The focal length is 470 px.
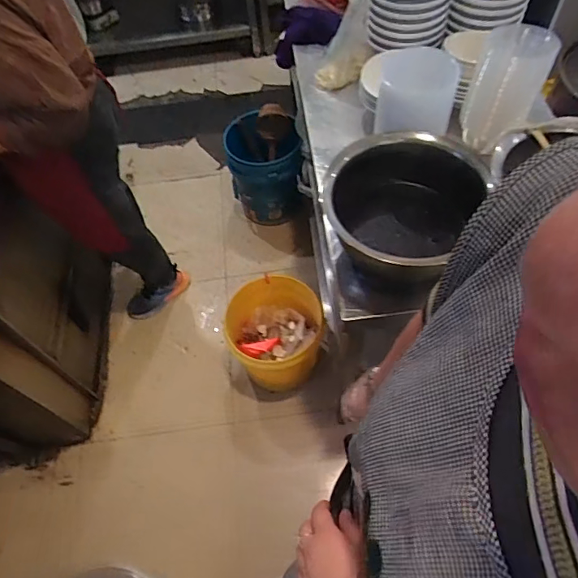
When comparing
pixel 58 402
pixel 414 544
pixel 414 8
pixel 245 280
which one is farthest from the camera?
pixel 245 280

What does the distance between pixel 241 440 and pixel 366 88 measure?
1.051 meters

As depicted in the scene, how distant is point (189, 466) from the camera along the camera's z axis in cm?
142.8

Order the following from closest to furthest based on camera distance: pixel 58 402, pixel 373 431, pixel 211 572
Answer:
pixel 373 431
pixel 211 572
pixel 58 402

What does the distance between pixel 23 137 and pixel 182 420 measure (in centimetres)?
97.5

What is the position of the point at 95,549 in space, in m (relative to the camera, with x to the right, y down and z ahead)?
(-0.532, 0.716, 1.281)

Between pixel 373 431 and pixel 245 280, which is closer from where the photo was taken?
pixel 373 431

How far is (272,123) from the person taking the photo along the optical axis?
1594 mm

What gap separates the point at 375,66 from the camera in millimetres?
988

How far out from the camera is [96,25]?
2.182 meters

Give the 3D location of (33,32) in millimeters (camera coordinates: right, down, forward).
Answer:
(-428, -429, 781)

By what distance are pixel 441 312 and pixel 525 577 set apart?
6.35 inches

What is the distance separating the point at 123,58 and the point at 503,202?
241.1 centimetres

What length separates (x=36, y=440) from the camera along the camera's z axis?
141.4 cm

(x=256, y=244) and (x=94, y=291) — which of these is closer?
(x=94, y=291)

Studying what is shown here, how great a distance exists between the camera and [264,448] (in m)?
1.409

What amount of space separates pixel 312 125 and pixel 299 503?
101.8cm

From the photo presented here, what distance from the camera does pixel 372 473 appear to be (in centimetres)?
35.1

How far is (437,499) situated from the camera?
0.934 ft

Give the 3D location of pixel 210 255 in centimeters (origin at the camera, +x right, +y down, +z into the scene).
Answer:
(-31.3, -13.5, 186.4)

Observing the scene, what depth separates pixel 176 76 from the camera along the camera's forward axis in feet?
7.619

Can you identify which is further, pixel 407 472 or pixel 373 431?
pixel 373 431

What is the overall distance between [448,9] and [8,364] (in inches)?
51.23
